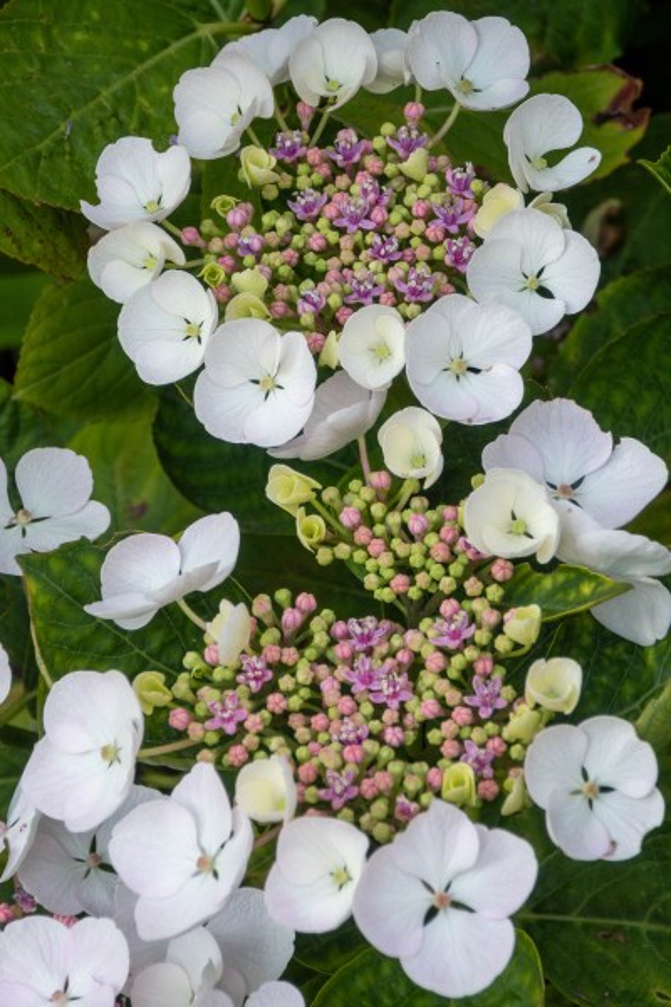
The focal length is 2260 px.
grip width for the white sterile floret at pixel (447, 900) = 4 centimetres
